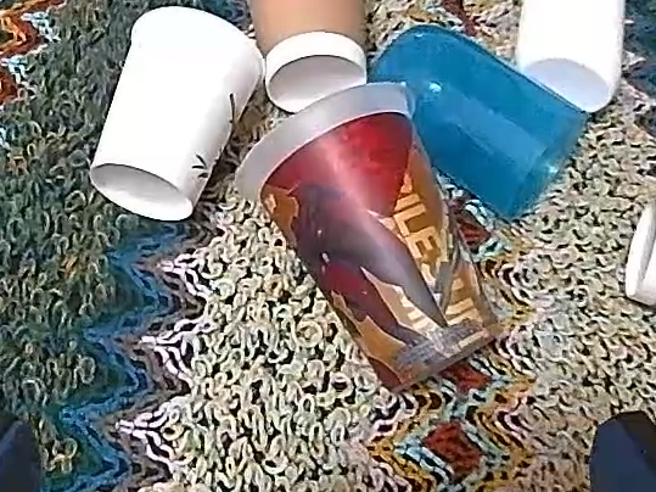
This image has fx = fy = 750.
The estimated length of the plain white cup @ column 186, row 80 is 4.0in.
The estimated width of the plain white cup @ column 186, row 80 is 2.2in.
